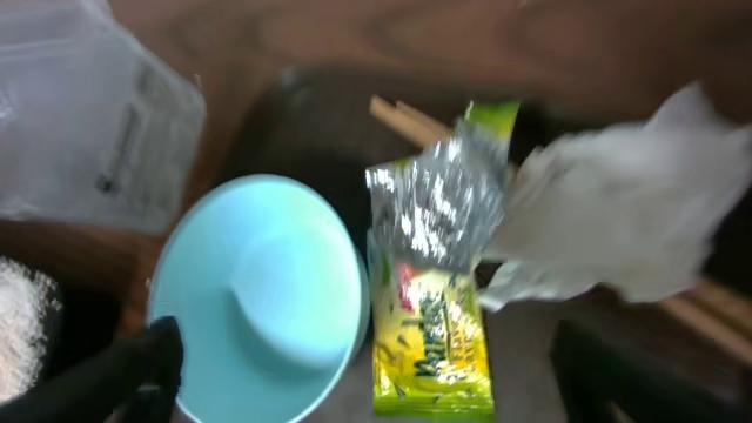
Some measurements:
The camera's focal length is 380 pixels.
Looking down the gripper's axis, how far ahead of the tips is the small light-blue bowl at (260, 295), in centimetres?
That'd be 11.3 centimeters.

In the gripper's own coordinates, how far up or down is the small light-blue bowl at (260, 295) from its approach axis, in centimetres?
The TCP, moving up or down in the end effector's frame to center on the small light-blue bowl at (260, 295), needs to go 7.0 centimeters down.

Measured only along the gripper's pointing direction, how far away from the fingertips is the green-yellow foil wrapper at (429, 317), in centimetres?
Still 7.6 centimeters.

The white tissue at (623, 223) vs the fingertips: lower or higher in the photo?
In the photo, the white tissue at (623, 223) appears higher than the fingertips.

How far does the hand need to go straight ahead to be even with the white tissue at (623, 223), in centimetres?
Looks like 6.3 centimeters.

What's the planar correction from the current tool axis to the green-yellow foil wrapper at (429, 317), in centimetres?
It's 2.7 centimeters to the right and 5.4 centimeters down.

